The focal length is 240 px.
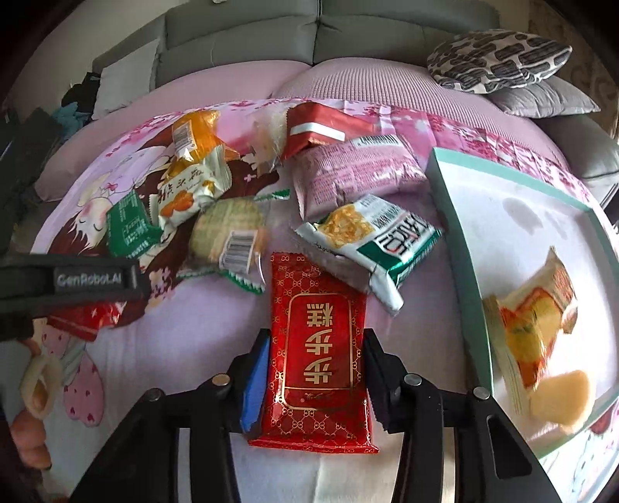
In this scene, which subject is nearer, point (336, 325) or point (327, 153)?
point (336, 325)

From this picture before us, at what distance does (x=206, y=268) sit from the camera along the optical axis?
0.13m

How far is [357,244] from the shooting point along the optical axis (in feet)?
0.37

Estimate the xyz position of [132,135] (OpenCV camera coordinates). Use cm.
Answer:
(-33.5, -25.5, 28.9)

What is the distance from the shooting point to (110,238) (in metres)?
0.14

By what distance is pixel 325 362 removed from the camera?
10.1 centimetres

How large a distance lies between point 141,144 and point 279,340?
0.37 meters

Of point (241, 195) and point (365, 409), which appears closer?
point (365, 409)

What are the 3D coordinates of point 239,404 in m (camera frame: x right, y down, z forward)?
(-0.025, 0.044, 0.068)

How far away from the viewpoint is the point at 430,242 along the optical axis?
11.6 cm

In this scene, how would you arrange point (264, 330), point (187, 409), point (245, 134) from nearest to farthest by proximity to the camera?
point (187, 409)
point (264, 330)
point (245, 134)

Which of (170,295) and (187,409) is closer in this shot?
(187,409)

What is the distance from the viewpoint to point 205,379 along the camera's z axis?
0.11m

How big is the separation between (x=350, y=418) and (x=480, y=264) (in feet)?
0.43

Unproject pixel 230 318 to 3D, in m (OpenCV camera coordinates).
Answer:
(-0.047, 0.026, 0.129)

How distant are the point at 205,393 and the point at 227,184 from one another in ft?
0.44

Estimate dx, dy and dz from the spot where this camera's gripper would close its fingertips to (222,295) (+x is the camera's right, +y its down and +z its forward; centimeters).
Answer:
(-5.6, -2.3, 0.7)

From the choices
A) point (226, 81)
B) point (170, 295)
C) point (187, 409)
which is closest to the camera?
point (187, 409)

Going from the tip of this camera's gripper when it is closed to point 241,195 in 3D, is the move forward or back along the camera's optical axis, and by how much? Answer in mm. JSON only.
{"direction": "forward", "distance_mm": 49}

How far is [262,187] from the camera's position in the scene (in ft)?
0.60

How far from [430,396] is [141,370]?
0.504 feet

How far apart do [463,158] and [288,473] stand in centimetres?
25.5

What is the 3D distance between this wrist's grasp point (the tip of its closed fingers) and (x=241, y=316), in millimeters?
43

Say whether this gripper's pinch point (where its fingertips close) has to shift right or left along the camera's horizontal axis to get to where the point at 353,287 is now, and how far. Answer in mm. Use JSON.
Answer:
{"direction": "right", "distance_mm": 18}

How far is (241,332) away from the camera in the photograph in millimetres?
125

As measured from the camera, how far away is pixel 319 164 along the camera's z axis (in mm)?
147
